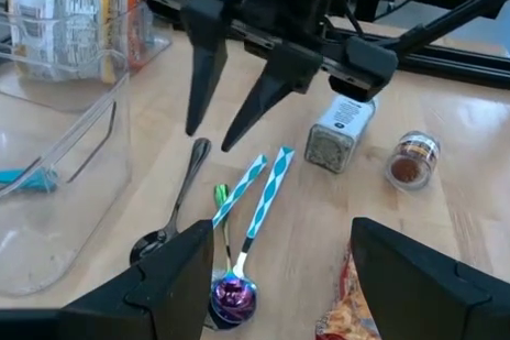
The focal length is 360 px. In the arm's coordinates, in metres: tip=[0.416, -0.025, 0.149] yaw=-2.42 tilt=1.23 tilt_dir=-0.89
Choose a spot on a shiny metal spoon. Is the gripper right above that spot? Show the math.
Shiny metal spoon: pixel (145, 242)
Going straight down, the gripper lands: below the image
Error right in the image: about -0.070 m
Error up in the image: about 0.094 m
Image right, in the arm's axes = (cos(yaw), sin(yaw)) = (cos(-2.42), sin(-2.42)) = (-0.751, -0.661)
Image up, in the arm's axes = (-sin(yaw), cos(yaw)) = (0.661, -0.751)
Move = error right * image right + error up * image up = -0.070 * (-0.751, -0.661) + 0.094 * (0.661, -0.751) = (0.115, -0.024) m
New position = tip + move = (0.416, -0.025) + (0.115, -0.024) = (0.531, -0.049) m
Length of the move = sqrt(0.115^2 + (-0.024)^2) = 0.117 m
Lined up (within 0.02 m)? 0.117 >= 0.02, so no
